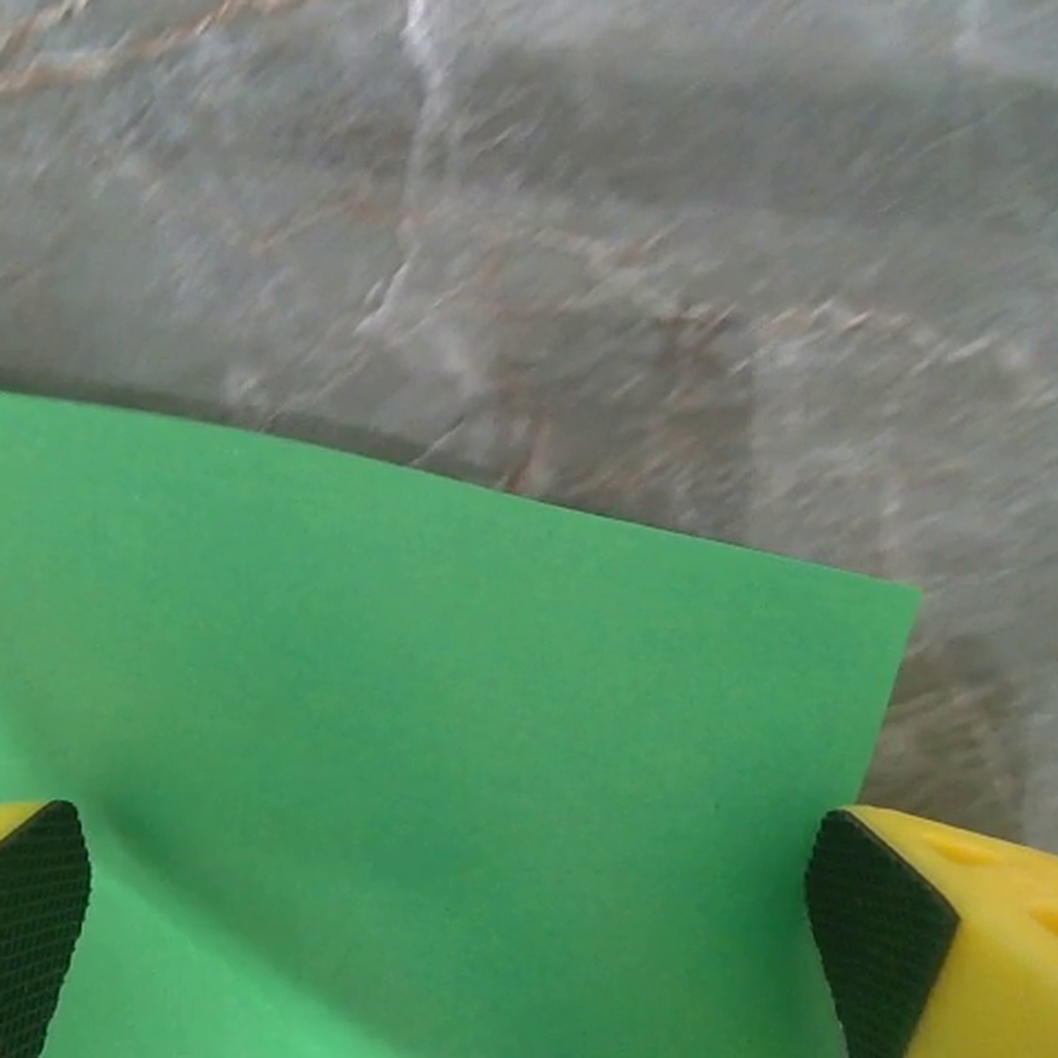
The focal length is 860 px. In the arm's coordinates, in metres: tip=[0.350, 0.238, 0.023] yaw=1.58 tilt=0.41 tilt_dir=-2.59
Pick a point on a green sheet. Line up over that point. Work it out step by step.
Green sheet: at (441, 765)
Going straight down, the gripper lands at: (460, 815)
Gap right in the picture ≈ -0.002 m
Gap up in the picture ≈ 0.006 m
Picture right, in the arm's axes = (cos(yaw), sin(yaw)) = (cos(1.58), sin(1.58)) = (-0.009, 1.000)
Picture up, in the arm's axes = (-sin(yaw), cos(yaw)) = (-1.000, -0.009)
Move = gap right × picture right + gap up × picture up = -0.002 × (-0.009, 1.000) + 0.006 × (-1.000, -0.009) = (-0.006, -0.002) m
Target = tip + move = (0.350, 0.238) + (-0.006, -0.002) = (0.344, 0.236) m
Length of the move = √((-0.006)² + (-0.002)²) = 0.006 m
Lined up before moving (within 0.02 m)? 0.006 < 0.02, so yes
